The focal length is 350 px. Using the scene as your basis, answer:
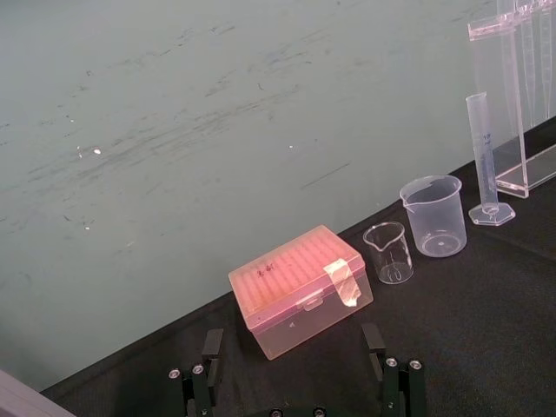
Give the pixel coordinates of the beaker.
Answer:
(433, 218)

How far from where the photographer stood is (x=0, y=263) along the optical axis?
58.6cm

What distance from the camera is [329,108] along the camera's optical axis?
2.164 ft

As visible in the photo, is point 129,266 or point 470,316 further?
point 129,266

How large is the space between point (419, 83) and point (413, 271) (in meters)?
0.50

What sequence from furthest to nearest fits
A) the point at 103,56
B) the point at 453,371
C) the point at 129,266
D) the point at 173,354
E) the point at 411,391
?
the point at 129,266
the point at 103,56
the point at 173,354
the point at 453,371
the point at 411,391

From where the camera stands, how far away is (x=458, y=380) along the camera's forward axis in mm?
223

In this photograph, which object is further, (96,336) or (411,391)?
(96,336)

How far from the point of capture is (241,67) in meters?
0.59

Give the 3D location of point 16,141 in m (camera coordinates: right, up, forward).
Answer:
(-0.416, 0.107, 0.538)

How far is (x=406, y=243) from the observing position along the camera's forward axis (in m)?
0.33

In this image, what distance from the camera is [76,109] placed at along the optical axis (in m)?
0.55

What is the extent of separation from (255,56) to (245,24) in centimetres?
5.3

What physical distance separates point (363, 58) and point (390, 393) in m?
0.64

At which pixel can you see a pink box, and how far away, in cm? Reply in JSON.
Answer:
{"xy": [300, 292], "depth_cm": 31.2}

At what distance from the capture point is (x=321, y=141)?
674 millimetres

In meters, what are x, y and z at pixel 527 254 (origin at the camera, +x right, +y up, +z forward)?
(0.208, -0.039, 0.288)

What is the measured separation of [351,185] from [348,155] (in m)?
0.06

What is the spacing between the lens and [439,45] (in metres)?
0.69
